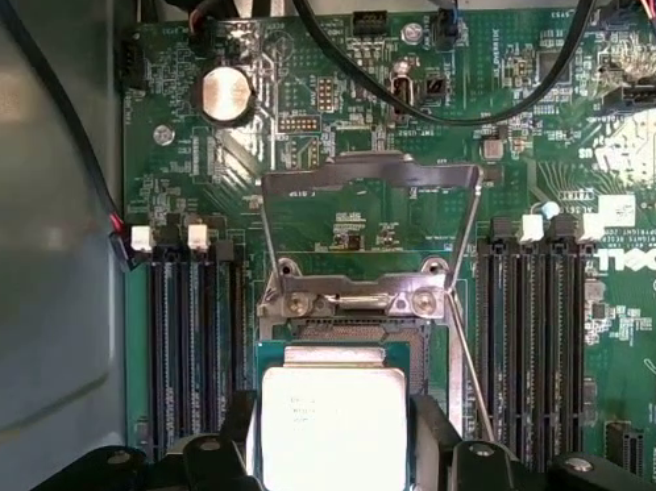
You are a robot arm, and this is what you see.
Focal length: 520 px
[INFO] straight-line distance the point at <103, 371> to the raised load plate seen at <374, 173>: 0.12 meters
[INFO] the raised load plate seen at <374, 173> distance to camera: 0.14 meters
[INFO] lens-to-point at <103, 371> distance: 0.18 meters
